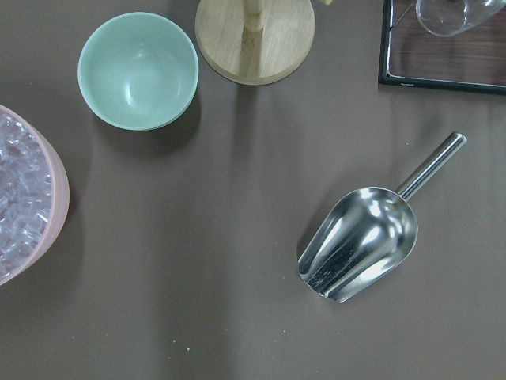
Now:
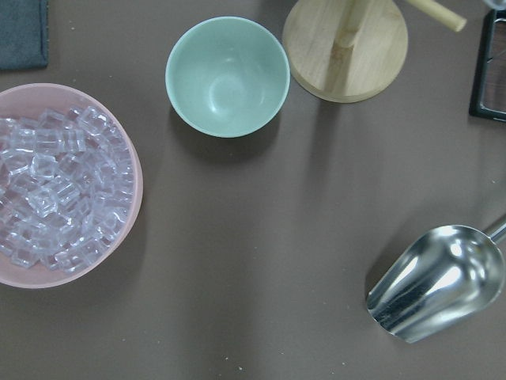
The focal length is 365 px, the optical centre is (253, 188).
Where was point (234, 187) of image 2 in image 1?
[164, 177]
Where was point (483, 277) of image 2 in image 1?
[400, 232]
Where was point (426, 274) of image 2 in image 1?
[350, 235]
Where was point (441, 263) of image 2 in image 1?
[362, 223]
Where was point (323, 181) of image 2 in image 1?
[249, 162]
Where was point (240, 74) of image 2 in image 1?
[157, 67]
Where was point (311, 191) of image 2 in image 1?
[238, 173]
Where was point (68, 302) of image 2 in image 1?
[15, 308]
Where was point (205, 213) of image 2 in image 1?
[139, 205]
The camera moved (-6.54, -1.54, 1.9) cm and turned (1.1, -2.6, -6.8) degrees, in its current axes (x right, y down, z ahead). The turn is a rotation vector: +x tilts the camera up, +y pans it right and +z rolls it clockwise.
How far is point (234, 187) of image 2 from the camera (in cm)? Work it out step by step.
In image 1: (164, 177)
Lens distortion: small
Corrected for the turn = (164, 177) rotated by (-1.1, 2.6, 6.8) degrees = (183, 175)
Disparity in x = 183 - 234 = -51 px
Pixels from centre = 183 - 253 = -70 px
Depth = (focal length × move right - pixels from centre × move ahead) / disparity = (365 × (-6.54) - (-70) × 1.9) / (-51) = (-2387.1 - (-133)) / (-51) = -2254.1 / (-51) = 44.2 cm
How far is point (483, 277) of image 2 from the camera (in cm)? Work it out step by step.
In image 1: (400, 232)
Lens distortion: small
Corrected for the turn = (400, 232) rotated by (-1.1, 2.6, 6.8) degrees = (413, 259)
Disparity in x = 413 - 483 = -70 px
Pixels from centre = 413 - 253 = 160 px
Depth = (focal length × move right - pixels from centre × move ahead) / disparity = (365 × (-6.54) - 160 × 1.9) / (-70) = (-2387.1 - 304) / (-70) = -2691.1 / (-70) = 38.4 cm
